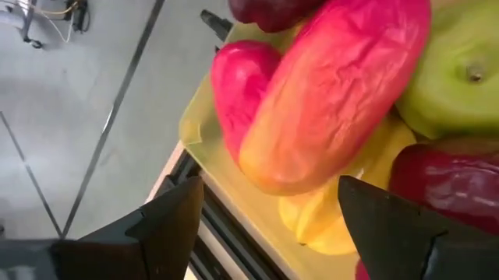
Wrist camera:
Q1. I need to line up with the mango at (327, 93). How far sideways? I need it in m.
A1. 0.023 m to the right

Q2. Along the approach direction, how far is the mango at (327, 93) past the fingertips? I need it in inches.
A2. Roughly 0.5 in

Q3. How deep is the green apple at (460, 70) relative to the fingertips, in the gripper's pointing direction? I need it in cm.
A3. Roughly 1.9 cm

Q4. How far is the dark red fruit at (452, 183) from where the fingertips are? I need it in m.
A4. Roughly 0.073 m

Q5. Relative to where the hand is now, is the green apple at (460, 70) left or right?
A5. Right

